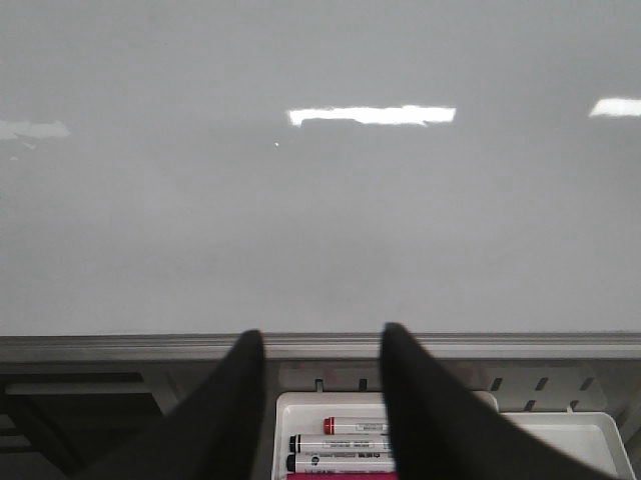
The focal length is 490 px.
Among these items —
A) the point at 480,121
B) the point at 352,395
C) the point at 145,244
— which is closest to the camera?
the point at 480,121

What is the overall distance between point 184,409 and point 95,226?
27.7cm

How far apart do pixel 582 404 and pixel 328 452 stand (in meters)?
0.251

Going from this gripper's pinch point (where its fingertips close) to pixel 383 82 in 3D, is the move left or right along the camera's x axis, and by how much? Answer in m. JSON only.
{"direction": "right", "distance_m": 0.034}

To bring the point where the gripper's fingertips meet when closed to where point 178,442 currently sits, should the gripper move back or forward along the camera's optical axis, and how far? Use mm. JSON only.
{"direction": "back", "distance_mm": 48}

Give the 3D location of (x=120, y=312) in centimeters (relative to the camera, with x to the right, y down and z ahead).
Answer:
(-13.9, 5.7, 33.7)

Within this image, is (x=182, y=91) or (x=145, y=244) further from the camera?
(x=145, y=244)

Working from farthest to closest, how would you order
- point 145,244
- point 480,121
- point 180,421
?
point 145,244 → point 480,121 → point 180,421

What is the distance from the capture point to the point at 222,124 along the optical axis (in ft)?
0.999

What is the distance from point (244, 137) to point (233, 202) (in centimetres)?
4.2

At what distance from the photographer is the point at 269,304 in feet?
1.093

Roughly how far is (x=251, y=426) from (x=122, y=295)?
0.842ft

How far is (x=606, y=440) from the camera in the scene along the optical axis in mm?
475

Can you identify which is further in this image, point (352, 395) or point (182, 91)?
point (352, 395)

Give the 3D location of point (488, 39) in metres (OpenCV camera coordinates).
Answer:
(0.095, -0.110, 0.286)

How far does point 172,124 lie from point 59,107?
7.0cm

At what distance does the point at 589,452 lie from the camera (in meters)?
0.469

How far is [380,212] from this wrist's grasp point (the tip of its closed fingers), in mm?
206

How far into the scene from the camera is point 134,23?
29.2 cm

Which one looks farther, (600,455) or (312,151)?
(600,455)

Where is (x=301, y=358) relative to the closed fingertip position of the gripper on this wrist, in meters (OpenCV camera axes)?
(-0.017, 0.058, 0.224)

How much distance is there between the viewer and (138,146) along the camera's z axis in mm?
309

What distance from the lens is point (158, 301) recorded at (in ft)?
1.097

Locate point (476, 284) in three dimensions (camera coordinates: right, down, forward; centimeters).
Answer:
(10.1, 3.7, 32.7)

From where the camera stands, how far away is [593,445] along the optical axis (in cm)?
47.4

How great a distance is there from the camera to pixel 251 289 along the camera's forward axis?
0.331 m

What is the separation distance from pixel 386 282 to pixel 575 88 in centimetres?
16.4
